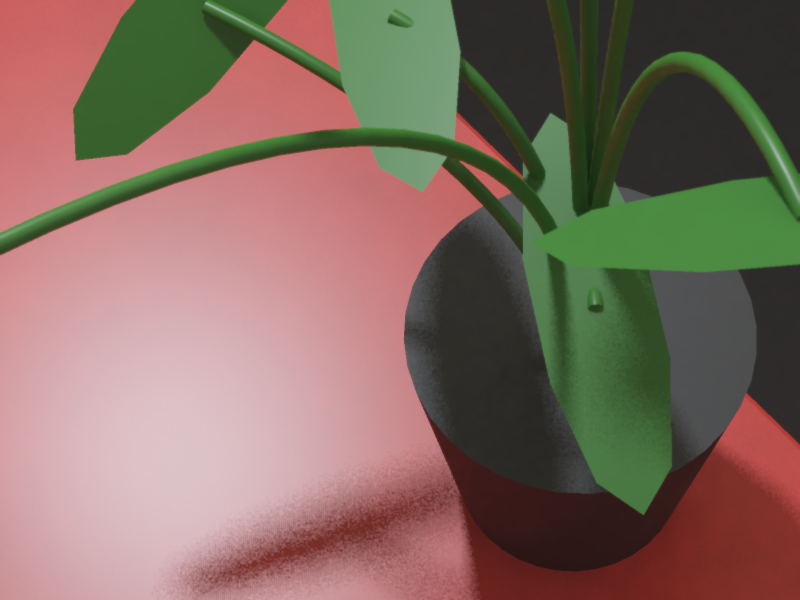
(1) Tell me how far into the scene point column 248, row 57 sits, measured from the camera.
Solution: 871 millimetres.
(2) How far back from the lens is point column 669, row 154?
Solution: 1884 millimetres.
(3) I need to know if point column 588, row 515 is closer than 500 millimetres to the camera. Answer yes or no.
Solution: No.
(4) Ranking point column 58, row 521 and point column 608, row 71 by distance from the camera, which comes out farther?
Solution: Point column 58, row 521.
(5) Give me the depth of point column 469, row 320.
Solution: 727 millimetres.
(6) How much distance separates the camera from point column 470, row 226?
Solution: 741 millimetres.
